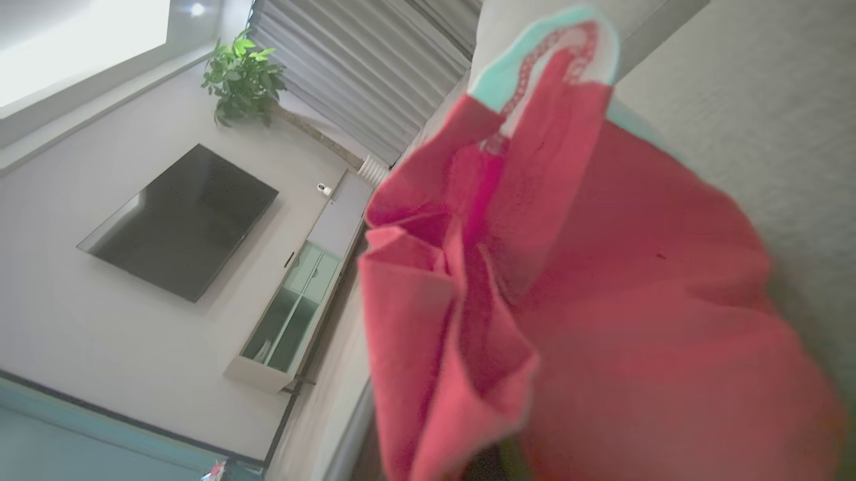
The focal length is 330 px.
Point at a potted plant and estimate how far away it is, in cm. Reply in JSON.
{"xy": [242, 75], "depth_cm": 288.7}
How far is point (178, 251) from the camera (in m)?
2.182
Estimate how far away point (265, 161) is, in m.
3.081
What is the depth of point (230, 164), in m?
2.772
